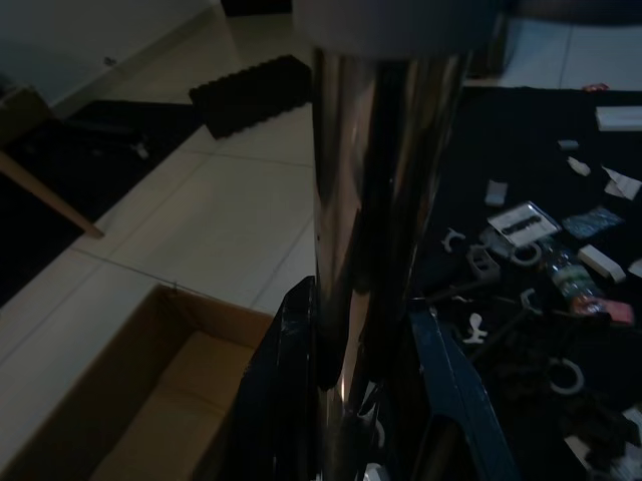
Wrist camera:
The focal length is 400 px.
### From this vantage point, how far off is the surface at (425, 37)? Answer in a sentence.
Looking through the camera, the surface at (425, 37) is about 54 mm away.

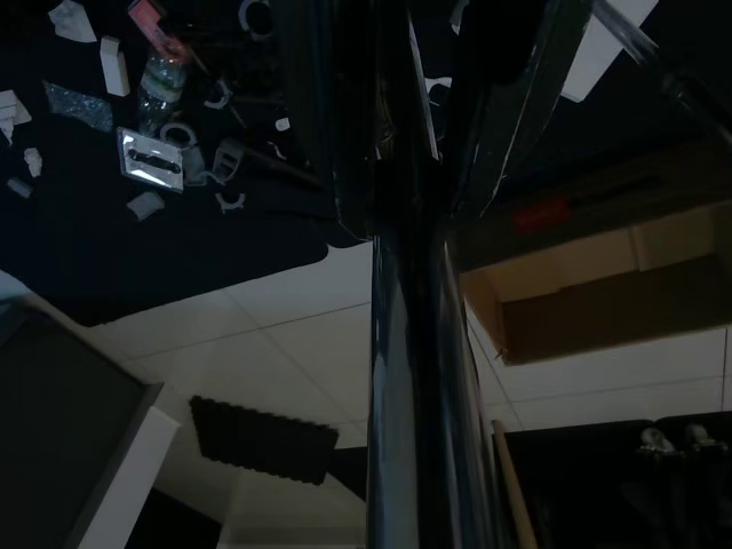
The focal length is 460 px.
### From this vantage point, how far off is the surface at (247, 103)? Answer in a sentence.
Looking through the camera, the surface at (247, 103) is about 788 mm away.

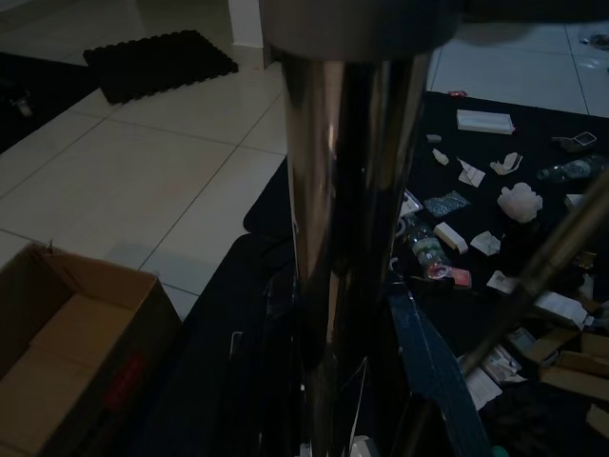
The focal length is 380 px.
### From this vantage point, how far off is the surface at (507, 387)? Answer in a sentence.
Looking through the camera, the surface at (507, 387) is about 697 mm away.

